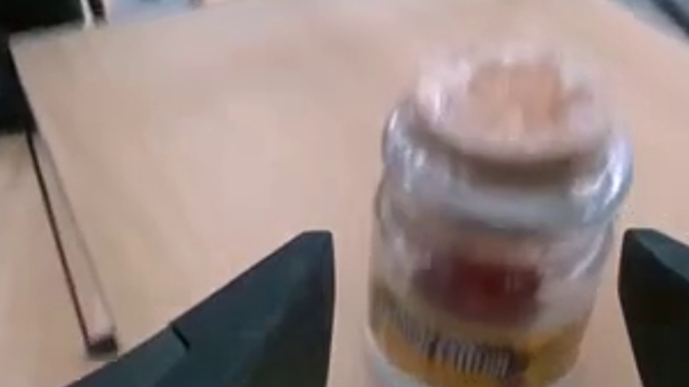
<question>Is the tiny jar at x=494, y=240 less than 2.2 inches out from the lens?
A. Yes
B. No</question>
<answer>B.</answer>
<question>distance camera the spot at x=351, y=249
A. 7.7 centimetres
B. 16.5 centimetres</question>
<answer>B.</answer>
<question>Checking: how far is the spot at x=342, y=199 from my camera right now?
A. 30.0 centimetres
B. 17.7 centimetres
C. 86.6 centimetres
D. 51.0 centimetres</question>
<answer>B.</answer>
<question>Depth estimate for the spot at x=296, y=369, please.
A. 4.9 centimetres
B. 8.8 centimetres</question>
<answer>B.</answer>
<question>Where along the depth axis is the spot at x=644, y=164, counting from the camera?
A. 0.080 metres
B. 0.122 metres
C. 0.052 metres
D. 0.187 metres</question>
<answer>D.</answer>
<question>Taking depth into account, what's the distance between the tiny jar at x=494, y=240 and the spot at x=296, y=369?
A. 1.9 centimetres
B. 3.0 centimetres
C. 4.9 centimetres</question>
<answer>B.</answer>
